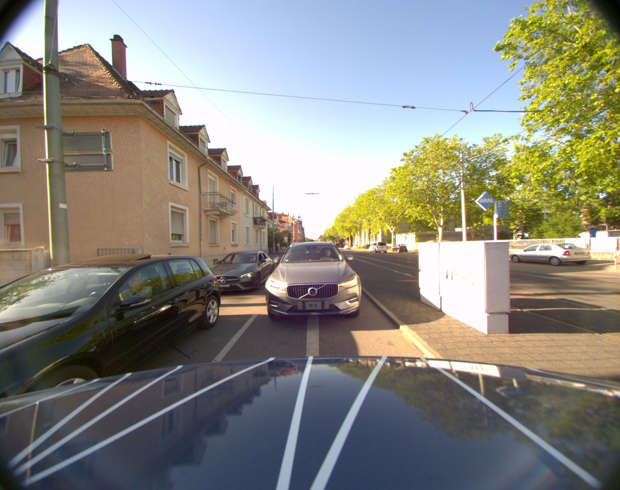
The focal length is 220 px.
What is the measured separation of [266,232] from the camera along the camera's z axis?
109 feet

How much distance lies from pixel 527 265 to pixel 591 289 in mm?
10703

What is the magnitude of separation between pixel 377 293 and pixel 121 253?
414 inches

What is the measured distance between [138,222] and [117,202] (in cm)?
121

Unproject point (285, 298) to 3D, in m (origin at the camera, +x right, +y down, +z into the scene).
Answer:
(-0.46, 0.90, 3.84)

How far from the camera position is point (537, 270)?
12194mm

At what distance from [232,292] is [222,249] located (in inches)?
448

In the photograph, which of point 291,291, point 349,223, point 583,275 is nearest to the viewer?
point 291,291

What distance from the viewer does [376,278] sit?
32.3 feet

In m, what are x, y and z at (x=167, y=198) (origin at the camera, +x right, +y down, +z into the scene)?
(-7.23, -2.42, 10.93)

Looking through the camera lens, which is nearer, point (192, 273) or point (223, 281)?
point (192, 273)

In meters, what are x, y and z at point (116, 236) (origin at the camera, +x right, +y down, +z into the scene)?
(-8.29, -0.48, 9.25)

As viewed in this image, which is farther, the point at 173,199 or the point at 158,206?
the point at 173,199

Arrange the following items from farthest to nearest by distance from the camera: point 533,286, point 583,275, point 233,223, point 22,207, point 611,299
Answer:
point 233,223 > point 583,275 > point 22,207 > point 533,286 > point 611,299

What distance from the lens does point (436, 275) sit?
446 cm

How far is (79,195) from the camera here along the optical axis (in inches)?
361

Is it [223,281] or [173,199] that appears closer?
[223,281]

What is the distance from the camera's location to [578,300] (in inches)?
215

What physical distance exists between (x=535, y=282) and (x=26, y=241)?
797 inches

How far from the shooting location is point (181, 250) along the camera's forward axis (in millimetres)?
12019

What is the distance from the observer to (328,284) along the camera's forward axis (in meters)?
3.94

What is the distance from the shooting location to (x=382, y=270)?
40.4 ft

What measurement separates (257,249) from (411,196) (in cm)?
2071
